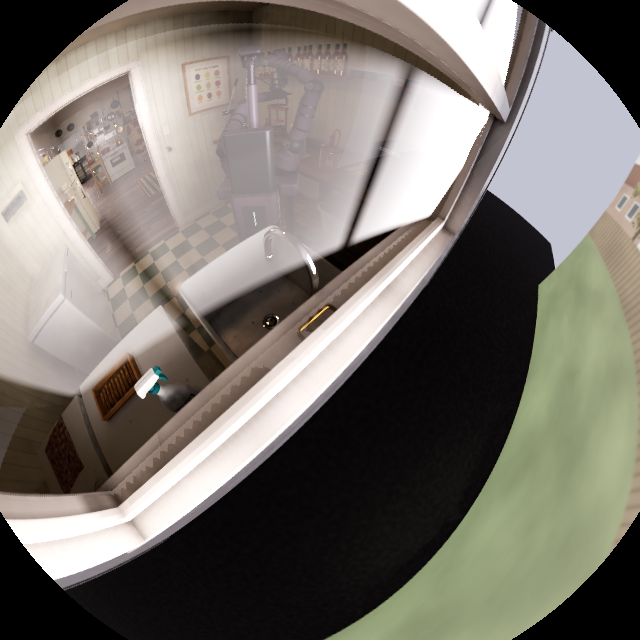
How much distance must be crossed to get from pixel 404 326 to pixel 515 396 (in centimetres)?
142.7

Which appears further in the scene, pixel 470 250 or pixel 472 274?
pixel 470 250

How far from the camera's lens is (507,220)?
10.686ft

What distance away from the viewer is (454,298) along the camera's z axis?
2.02 m

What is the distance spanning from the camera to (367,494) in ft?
3.85

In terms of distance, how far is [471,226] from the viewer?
9.168 ft

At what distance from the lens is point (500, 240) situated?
2763 mm

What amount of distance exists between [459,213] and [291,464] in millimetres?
1639

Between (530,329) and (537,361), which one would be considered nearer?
(537,361)

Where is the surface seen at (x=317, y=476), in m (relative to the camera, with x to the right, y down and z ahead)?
(-0.016, 1.028, 1.229)

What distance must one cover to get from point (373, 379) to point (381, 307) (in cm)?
116.1

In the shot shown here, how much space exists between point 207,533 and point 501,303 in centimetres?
359.6

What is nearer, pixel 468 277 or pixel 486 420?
pixel 486 420

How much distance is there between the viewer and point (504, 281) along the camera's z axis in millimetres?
2267

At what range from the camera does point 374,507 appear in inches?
44.23

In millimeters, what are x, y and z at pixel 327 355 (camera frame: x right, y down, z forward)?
(16, 76, 480)

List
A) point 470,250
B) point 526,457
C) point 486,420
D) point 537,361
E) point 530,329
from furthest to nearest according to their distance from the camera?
point 470,250
point 530,329
point 537,361
point 486,420
point 526,457

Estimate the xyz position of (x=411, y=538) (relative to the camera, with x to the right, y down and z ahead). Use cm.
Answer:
(66.4, 158.6, 97.7)

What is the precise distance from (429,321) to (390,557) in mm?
2005

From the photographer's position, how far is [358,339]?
0.50 m

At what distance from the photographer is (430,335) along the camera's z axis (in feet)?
5.88

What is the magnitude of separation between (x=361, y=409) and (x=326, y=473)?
512mm

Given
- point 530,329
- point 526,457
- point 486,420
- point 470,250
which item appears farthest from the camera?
point 470,250
